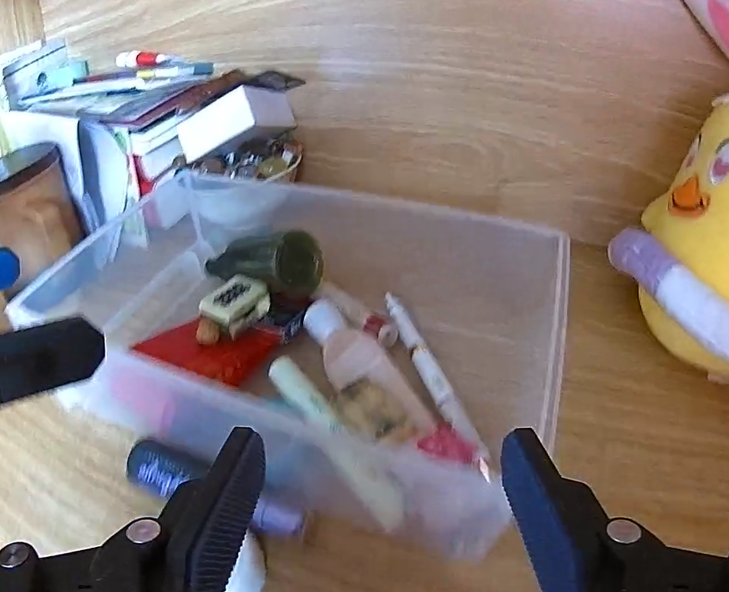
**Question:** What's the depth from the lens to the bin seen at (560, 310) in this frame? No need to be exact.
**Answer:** 189 mm

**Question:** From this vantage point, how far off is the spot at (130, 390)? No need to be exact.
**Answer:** 187 mm

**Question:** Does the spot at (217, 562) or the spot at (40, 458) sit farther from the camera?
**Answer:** the spot at (40, 458)

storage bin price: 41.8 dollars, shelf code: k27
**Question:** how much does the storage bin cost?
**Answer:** 41.8 dollars

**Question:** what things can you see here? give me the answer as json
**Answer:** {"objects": ["clear plastic bin", "dark green bottle", "small bottle with a white cap", "pens", "yellow plush toy", "brown container with a dark lid", "stack of papers and boxes", "black gripper fingers"]}

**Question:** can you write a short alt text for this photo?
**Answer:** a robot gripper reaches toward a clear plastic bin of assorted small items on a wooden surface.

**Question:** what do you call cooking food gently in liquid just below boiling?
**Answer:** simmering

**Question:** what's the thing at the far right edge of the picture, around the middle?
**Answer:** it's a yellow plush toy with an orange beak.

